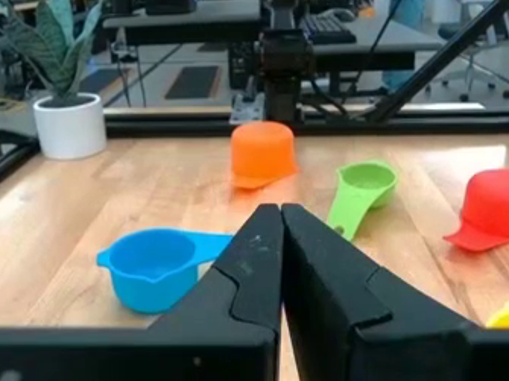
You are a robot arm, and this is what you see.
Along the image's vertical axis, the light blue cup seen at (151,260) is displaced from the orange cup seen at (263,138) in this direction: down.
Shifting the red cup seen at (506,198) onto where the orange cup seen at (263,138) is means going, along the camera's axes, 21.8 cm to the left, 5.8 cm up and 13.7 cm forward.
If the robot picked up the orange cup seen at (263,138), it would carry it to the light blue cup seen at (151,260) by moving it to the left in the frame.
